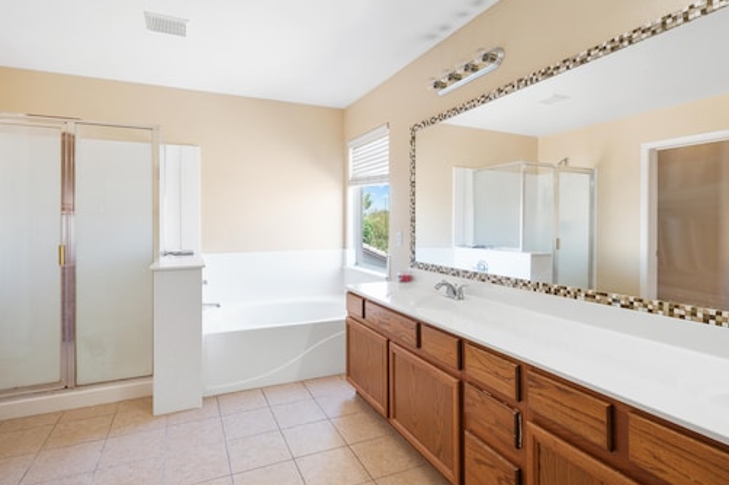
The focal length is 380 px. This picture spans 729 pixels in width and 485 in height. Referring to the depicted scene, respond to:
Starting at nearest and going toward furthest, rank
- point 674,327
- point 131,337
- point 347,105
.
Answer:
point 674,327
point 131,337
point 347,105

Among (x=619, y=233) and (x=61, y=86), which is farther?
(x=61, y=86)

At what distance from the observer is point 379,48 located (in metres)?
2.75

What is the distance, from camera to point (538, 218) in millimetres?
1995

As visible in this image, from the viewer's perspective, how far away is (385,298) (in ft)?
7.73

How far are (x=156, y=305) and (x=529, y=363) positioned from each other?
7.44ft

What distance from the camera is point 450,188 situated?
2.60 metres

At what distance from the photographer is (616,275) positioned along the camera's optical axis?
1.62 metres

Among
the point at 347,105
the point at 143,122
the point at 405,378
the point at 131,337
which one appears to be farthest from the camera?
the point at 347,105

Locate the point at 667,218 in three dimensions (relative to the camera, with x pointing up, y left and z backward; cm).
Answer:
(10, -113, -149)

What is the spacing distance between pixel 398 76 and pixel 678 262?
243cm

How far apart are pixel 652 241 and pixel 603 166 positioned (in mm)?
362

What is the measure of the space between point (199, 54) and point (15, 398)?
272 cm

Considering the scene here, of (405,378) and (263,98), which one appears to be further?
(263,98)

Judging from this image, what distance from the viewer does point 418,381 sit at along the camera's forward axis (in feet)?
6.50

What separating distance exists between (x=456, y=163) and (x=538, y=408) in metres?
1.60

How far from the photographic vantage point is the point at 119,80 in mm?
3307

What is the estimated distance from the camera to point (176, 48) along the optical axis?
2719mm

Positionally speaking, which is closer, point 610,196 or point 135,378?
point 610,196

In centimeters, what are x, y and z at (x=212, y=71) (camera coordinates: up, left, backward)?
(147, 130, -315)

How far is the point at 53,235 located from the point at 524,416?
10.1 feet

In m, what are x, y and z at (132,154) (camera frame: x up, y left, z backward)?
(0.65, 1.71, -2.73)

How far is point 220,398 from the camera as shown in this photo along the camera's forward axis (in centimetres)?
280
